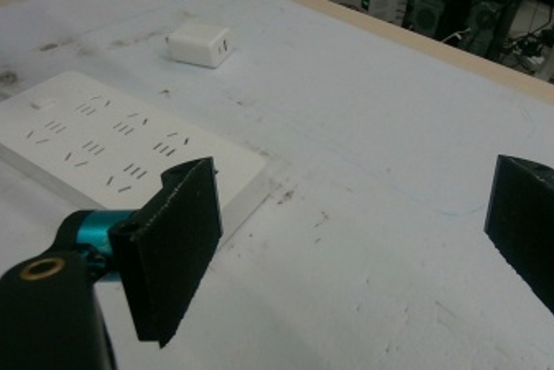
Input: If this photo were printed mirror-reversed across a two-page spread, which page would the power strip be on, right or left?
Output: right
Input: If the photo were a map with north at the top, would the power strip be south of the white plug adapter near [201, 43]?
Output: yes
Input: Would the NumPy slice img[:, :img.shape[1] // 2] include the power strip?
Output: yes
